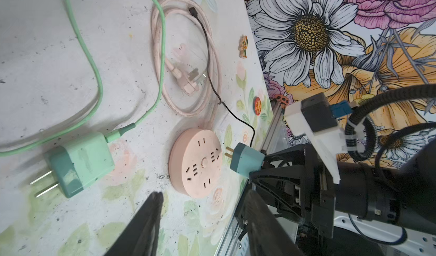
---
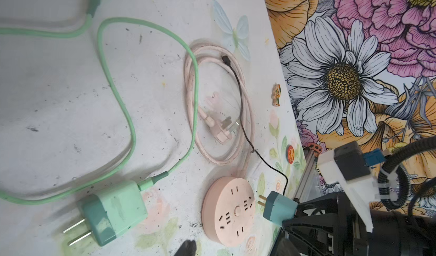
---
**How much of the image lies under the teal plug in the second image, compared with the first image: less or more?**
less

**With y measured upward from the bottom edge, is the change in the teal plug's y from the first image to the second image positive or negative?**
negative

